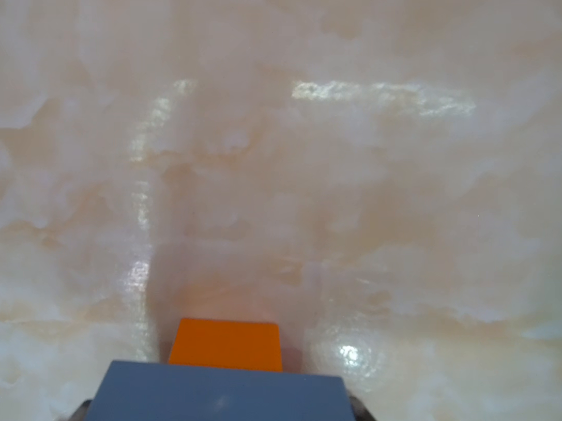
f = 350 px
Do you think the spot at pixel (498, 368) or the spot at pixel (61, 305) is closer to the camera?
(a) the spot at pixel (61, 305) (b) the spot at pixel (498, 368)
a
Could you tell me how far apart the spot at pixel (61, 305) and the spot at pixel (492, 295) really are?
(a) 123 mm (b) 82 mm (c) 54 mm (d) 36 mm
a
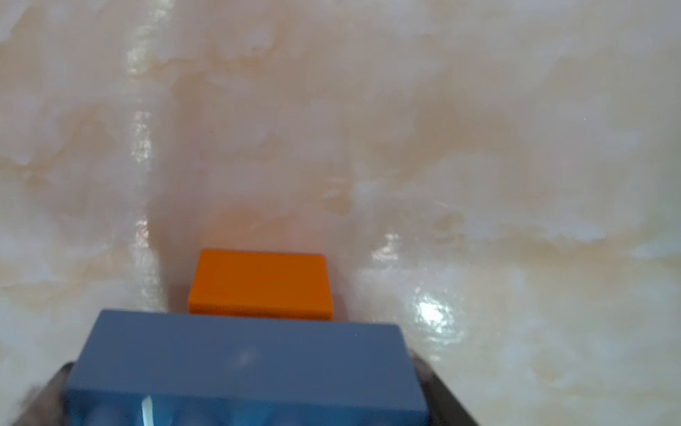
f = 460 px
Do you think the spot at pixel (135, 421) or the spot at pixel (279, 182) is closer to the camera?
(a) the spot at pixel (279, 182) (b) the spot at pixel (135, 421)
b
Could you tell me how far apart the spot at pixel (135, 421) and the spot at pixel (336, 150) really are?
(a) 127 mm (b) 63 mm
b
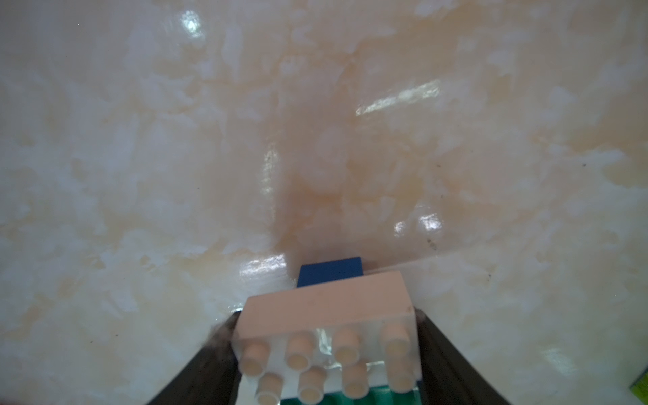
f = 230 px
Could you tell me how far apart the spot at pixel (232, 225) and the spot at pixel (285, 120) really are?
(a) 28 mm (b) 7 mm (c) 14 mm (d) 56 mm
d
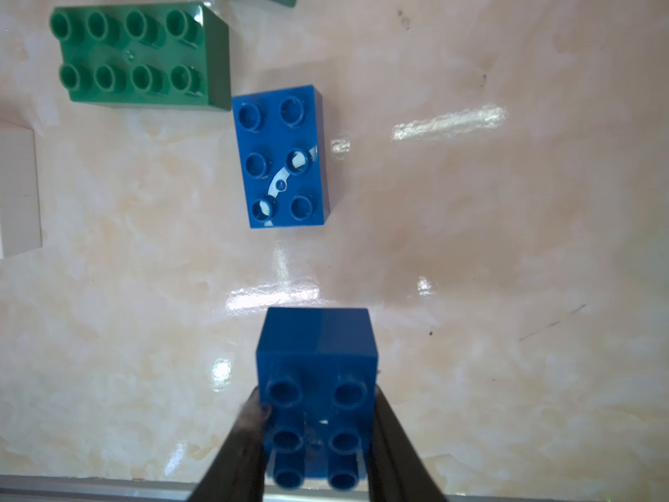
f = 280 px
Could you tell me how far apart the spot at pixel (557, 353) and the spot at pixel (151, 400) really are?
(a) 230 mm (b) 410 mm
a
